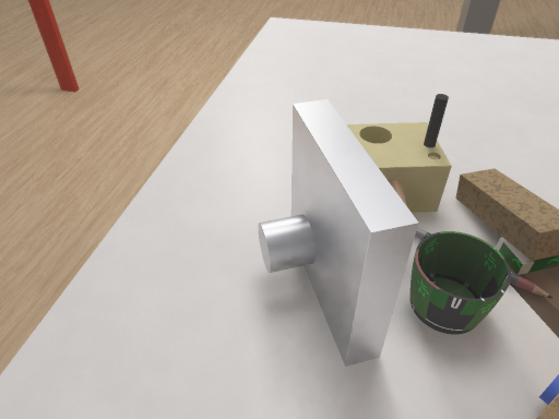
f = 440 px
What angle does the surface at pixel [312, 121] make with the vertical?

90°.

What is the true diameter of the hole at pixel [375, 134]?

35 millimetres.

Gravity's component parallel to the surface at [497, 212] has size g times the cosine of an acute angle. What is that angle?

0°.

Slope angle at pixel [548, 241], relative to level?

79°.

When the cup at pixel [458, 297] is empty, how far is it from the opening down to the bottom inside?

53 millimetres.

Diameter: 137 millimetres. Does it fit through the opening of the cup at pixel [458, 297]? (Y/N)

N.

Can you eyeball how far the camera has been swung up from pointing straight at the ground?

48°.

